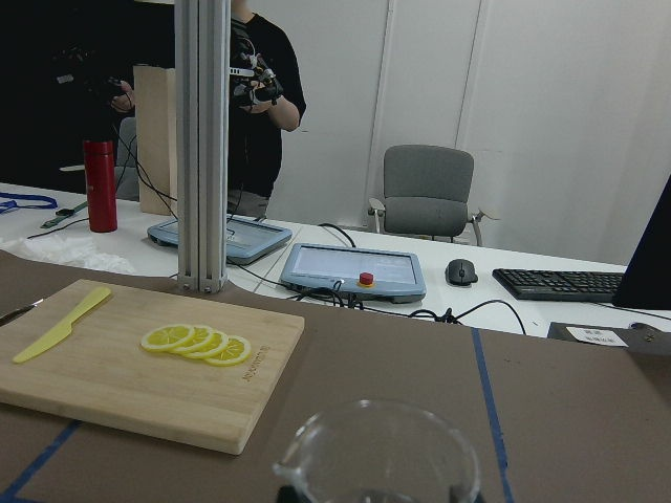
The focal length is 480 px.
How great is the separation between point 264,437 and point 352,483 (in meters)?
0.181

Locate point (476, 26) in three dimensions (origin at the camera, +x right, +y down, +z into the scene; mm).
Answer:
(654, -1046, 2268)

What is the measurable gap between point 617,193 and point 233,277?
7.208 feet

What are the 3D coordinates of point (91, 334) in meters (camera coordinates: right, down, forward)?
(-0.282, 0.098, 0.557)

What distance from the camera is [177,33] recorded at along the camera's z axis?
1.943 feet

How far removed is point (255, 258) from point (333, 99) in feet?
5.207

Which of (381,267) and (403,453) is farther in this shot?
(381,267)

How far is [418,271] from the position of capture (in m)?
1.057

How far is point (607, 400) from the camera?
560mm

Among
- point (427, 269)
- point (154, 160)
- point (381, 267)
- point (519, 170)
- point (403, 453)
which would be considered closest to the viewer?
point (403, 453)

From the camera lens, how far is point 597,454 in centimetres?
47.5

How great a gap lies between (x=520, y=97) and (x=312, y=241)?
1623mm

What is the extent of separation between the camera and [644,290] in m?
0.714

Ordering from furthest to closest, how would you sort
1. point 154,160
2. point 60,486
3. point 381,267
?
point 154,160, point 381,267, point 60,486

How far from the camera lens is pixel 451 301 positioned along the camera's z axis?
1.008 m

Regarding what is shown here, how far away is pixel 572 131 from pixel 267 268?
76.74 inches

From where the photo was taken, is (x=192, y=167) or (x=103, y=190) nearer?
(x=192, y=167)

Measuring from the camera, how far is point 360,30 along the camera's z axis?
2341 mm

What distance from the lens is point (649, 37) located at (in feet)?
7.224

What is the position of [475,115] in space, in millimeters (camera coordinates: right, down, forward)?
(688, -666, 2405)

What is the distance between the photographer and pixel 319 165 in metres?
2.586

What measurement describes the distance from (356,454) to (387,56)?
2321 mm

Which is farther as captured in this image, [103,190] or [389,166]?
[389,166]
